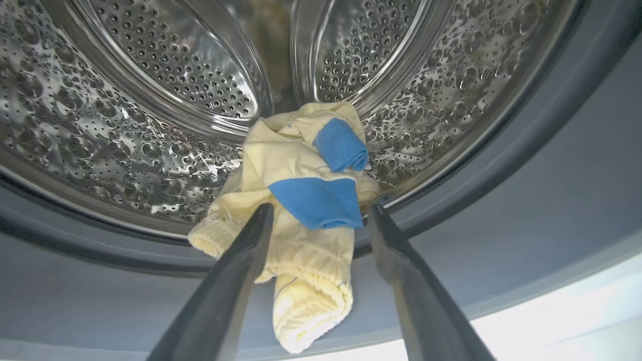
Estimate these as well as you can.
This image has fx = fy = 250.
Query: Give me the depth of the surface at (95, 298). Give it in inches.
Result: around 5.5 in
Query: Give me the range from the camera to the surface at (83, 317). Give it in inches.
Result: around 5.1 in
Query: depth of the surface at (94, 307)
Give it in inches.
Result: around 5.4 in
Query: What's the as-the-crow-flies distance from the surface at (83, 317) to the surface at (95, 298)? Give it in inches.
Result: around 0.5 in
